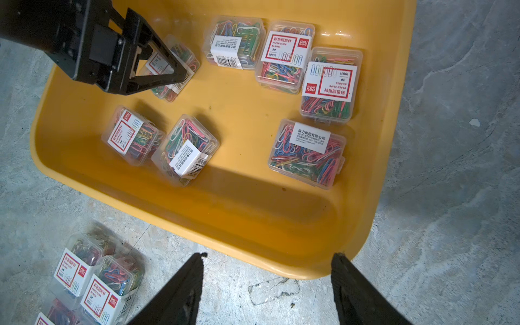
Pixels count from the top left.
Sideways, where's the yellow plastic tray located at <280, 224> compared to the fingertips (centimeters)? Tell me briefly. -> From here, 1.7 cm to the right.
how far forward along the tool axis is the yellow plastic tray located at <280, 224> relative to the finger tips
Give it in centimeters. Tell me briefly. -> The yellow plastic tray located at <280, 224>: 8.7 cm.
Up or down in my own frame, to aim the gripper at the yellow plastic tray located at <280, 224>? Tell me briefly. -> Go down.
